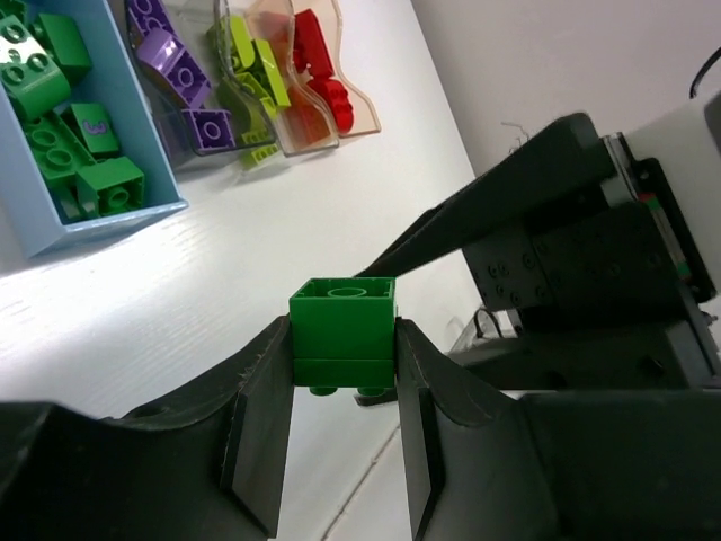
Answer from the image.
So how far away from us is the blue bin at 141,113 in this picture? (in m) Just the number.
0.274
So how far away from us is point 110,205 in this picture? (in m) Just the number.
0.269
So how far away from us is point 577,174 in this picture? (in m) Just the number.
0.135
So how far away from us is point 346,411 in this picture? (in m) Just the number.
0.452
